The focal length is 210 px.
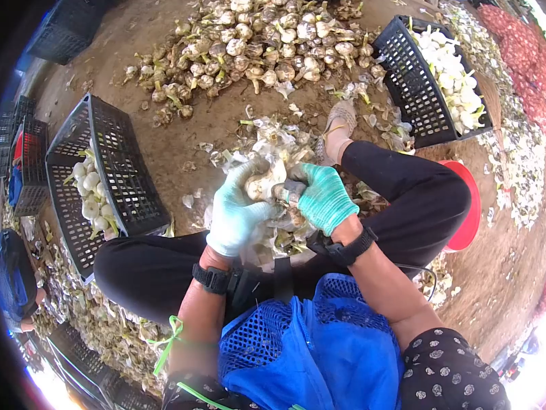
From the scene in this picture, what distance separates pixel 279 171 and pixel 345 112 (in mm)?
415

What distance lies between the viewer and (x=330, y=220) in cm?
23.2

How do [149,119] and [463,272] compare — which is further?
[463,272]

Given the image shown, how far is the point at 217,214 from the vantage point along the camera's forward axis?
267 millimetres

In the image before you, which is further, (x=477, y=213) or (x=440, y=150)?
(x=440, y=150)

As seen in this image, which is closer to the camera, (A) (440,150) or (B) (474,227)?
(B) (474,227)

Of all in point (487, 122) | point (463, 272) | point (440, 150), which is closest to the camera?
point (487, 122)

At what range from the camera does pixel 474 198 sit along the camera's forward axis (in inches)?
16.38

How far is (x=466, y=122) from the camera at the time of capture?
0.39 metres

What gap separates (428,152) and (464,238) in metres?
0.39

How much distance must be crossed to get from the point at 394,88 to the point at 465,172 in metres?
0.40

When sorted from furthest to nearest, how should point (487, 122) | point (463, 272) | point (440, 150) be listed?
point (463, 272), point (440, 150), point (487, 122)

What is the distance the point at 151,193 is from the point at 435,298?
1.20m

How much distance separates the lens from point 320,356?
14.4 centimetres

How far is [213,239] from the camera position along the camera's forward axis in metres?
0.26

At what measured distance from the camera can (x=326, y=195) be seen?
0.23 m

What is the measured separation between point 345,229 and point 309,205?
0.170ft

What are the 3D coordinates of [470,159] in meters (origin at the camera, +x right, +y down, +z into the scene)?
(0.954, -0.229, 0.664)

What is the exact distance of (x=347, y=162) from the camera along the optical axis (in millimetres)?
484

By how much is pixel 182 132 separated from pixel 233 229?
47.6 centimetres

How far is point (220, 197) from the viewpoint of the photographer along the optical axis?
26.3 centimetres

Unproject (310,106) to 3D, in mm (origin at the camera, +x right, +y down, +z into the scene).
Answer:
(108, -305, 589)

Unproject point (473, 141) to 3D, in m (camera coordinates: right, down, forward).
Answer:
(1.002, -0.335, 0.653)
